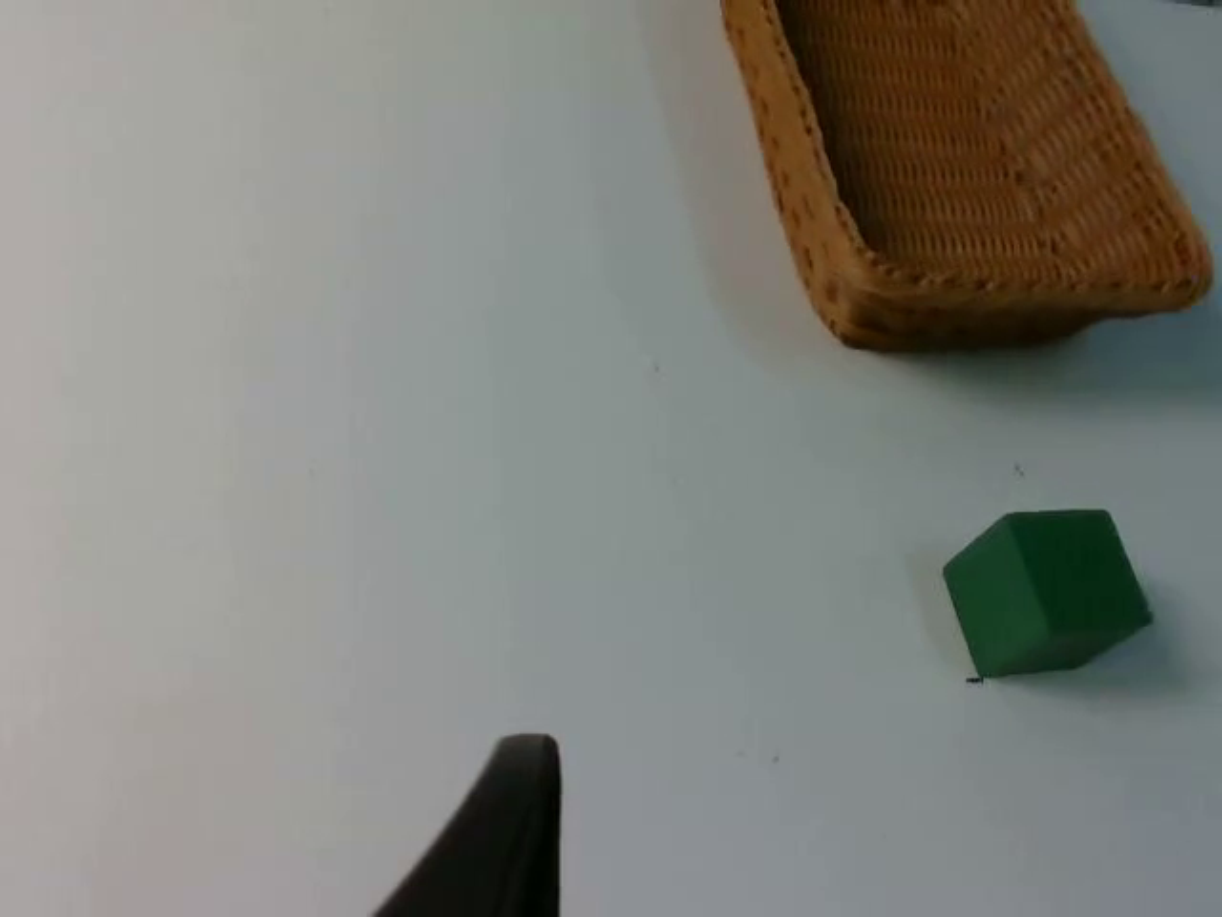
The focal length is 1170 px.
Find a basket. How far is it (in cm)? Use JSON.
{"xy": [974, 191], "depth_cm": 63.0}
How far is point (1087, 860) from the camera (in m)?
0.45
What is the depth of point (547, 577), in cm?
45.1
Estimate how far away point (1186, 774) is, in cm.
48.3
